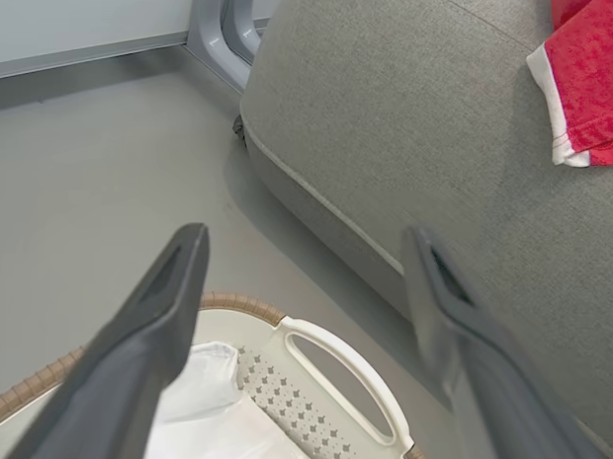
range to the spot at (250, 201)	23.9 inches
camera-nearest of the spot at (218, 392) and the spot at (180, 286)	the spot at (180, 286)
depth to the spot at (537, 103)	13.4 inches
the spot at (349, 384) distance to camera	18.0 inches
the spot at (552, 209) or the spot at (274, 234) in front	the spot at (552, 209)
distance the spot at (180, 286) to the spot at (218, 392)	12.1 inches
